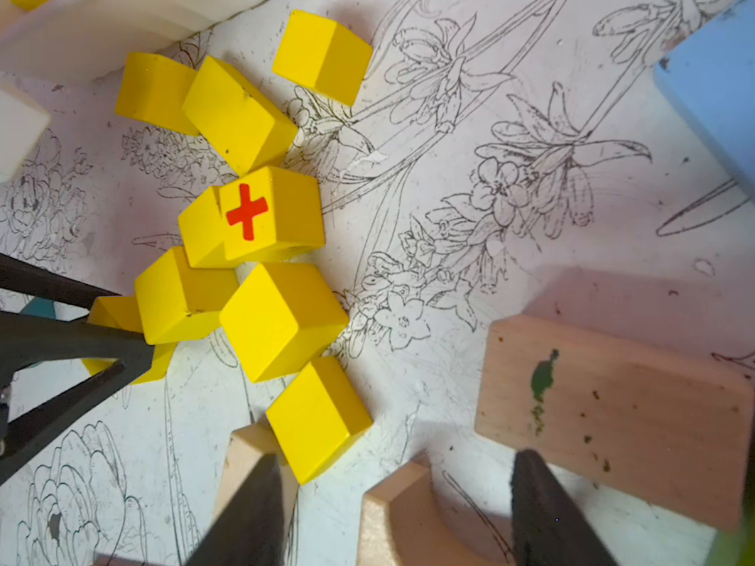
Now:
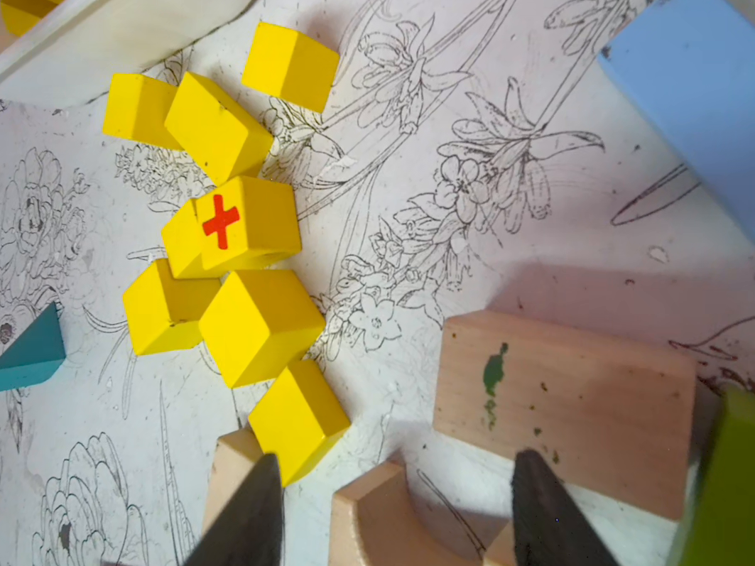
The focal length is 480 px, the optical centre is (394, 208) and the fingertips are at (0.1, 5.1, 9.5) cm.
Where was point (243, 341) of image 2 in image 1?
[269, 335]
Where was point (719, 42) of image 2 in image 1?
out of view
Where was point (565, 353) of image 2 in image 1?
[615, 362]
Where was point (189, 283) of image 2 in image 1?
[205, 272]
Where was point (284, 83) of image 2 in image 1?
[319, 74]
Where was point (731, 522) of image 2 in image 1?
out of view
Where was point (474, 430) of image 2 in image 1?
[520, 435]
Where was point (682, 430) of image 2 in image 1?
[740, 443]
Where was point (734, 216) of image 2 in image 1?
out of view
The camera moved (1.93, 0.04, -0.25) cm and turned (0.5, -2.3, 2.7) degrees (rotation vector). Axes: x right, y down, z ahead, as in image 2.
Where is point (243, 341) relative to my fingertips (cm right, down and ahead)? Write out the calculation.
Same point in image 1: (269, 335)
Lens distortion: small
Corrected for the turn = (269, 335) rotated by (-0.5, 2.3, -2.7) degrees = (295, 344)
Disparity in x = 295 - 243 = 52 px
Pixels from centre = 295 - 394 = -99 px
Depth = (focal length * move right - pixels from centre * move ahead) / disparity = (480 * 1.93 - (-99) * (-0.25)) / 52 = (926.4 - 24.75) / 52 = 901.65 / 52 = 17.3 cm
Right of the camera ~ -5.4 cm
Down from the camera ~ 4.5 cm
From the fingertips = (right, down, depth) - fingertips = (-5.4, 4.5, 17.3) - (0.1, 5.1, 9.5) = (-5.5, -0.6, 7.8) cm
Is that point where the fingertips would close? no
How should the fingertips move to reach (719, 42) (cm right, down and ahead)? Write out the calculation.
Same point in image 1: out of view, so can't triangulate
Estimated depth ~ 11.6 cm
Right of the camera ~ 7.9 cm
Down from the camera ~ -3.7 cm
From the fingertips = (right, down, depth) - fingertips = (7.9, -3.7, 11.6) - (0.1, 5.1, 9.5) = (7.8, -8.8, 2.1) cm
Is that point where the fingertips would close? no
